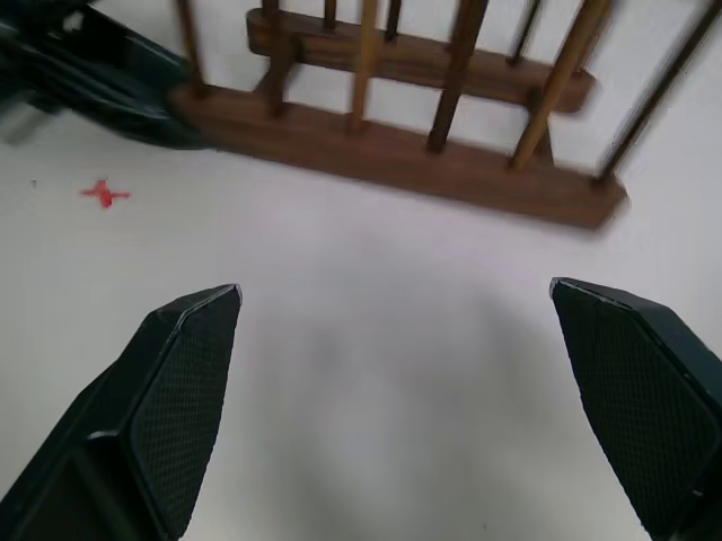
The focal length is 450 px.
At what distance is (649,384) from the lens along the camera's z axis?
6.9 centimetres

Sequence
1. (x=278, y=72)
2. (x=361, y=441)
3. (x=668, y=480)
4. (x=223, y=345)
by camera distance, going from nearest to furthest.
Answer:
1. (x=668, y=480)
2. (x=223, y=345)
3. (x=361, y=441)
4. (x=278, y=72)

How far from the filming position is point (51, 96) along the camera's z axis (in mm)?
206

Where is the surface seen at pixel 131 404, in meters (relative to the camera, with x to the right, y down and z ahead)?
(-0.030, 0.018, 0.059)

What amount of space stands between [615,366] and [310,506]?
93mm

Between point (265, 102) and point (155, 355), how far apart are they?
0.18 m

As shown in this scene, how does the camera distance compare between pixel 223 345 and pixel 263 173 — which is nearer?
pixel 223 345

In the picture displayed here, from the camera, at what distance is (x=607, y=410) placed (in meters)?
0.08

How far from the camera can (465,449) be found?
13.7cm

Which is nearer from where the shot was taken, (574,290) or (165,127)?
(574,290)

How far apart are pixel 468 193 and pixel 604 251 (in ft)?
0.21

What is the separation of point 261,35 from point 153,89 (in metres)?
0.08

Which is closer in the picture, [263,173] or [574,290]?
[574,290]

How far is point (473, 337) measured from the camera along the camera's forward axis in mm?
160

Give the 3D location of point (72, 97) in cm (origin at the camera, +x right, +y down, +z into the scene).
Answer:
(-12.9, -7.9, 20.2)

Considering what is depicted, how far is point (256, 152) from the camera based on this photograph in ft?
0.72

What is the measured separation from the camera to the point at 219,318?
0.09m

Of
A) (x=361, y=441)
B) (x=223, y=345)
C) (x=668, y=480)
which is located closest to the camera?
(x=668, y=480)

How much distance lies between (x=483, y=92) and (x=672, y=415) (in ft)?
0.79

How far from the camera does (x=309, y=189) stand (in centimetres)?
21.1

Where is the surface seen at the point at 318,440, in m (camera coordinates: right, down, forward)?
(-0.011, 0.053, 0.139)

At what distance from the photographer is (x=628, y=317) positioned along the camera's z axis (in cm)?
7.5

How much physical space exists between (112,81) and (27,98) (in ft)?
0.14
